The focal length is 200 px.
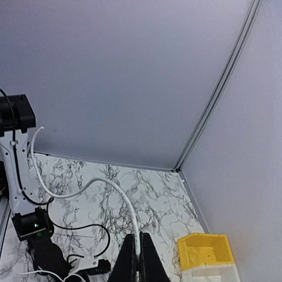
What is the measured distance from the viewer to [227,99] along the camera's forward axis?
0.787 metres

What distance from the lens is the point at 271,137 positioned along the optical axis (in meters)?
0.558

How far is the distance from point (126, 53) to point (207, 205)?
67.9 centimetres

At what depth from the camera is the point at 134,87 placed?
77.5 cm

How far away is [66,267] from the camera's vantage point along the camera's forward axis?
1.146 ft

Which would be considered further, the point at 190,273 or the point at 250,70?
the point at 250,70

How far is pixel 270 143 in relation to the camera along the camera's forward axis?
560mm

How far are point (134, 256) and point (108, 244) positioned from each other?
22.34 inches

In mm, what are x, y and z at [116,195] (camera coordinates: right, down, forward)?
(-92, 206, 747)

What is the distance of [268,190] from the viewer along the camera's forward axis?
1.742 ft

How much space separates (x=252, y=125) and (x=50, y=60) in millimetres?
758

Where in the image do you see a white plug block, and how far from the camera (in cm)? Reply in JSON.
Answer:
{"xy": [83, 265], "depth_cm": 36.8}

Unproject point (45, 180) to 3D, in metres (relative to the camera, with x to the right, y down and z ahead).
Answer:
(-0.352, 0.146, 0.678)

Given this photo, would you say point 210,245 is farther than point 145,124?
No

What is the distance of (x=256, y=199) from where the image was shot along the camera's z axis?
1.872 feet

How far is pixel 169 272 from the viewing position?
540 mm

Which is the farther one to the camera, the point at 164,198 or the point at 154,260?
the point at 164,198

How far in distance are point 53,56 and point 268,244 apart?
947 millimetres
